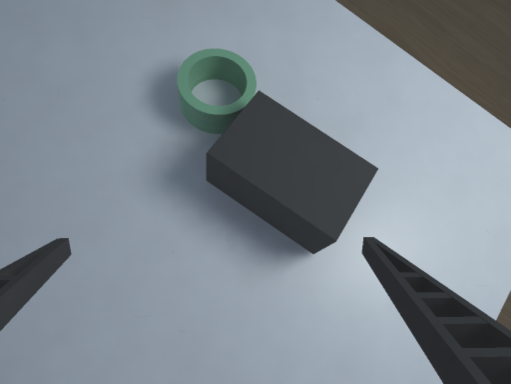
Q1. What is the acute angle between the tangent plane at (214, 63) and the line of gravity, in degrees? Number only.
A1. 0

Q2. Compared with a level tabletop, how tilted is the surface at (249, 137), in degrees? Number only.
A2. 0

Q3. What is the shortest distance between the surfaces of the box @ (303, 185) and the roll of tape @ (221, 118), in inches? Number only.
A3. 0.4

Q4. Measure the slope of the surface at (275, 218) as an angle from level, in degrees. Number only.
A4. 90

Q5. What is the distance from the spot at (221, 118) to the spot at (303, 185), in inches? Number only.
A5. 5.6

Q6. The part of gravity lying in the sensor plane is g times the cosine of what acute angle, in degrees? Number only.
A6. 69

